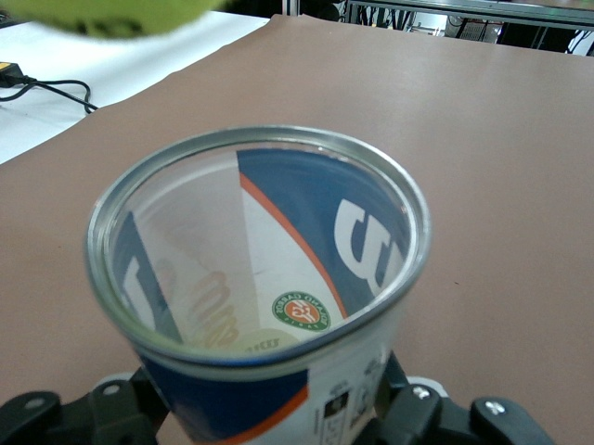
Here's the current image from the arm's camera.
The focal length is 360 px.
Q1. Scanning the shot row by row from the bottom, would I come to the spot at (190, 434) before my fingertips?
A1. Yes.

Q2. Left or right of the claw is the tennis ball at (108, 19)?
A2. Left.

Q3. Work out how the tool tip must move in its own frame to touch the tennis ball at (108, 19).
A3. 7.4 cm left; 15.4 cm up; 0.6 cm forward.

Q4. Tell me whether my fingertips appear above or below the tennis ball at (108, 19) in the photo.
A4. Below.

